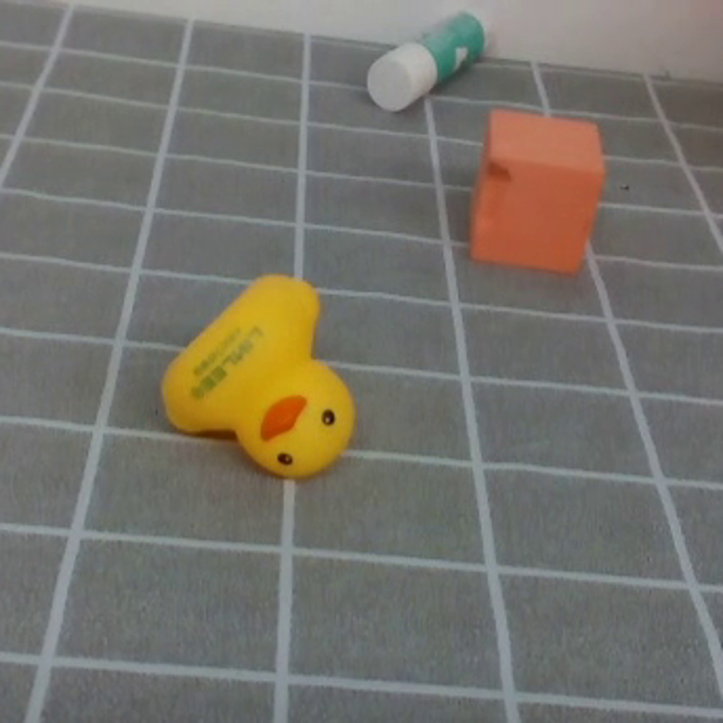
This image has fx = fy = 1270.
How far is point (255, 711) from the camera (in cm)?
25.3
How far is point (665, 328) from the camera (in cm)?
38.3
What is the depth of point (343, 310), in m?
0.37
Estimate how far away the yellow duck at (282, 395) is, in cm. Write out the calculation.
Actual size ≈ 4.2 cm
Endpoints: (211, 325), (339, 452)
Size in pixels = √((339 - 211)² + (452 - 325)²) = 180 px
Distance = focal length · actual size / size in pixels = 1270 · 4.2 / 180 = 29.6 cm
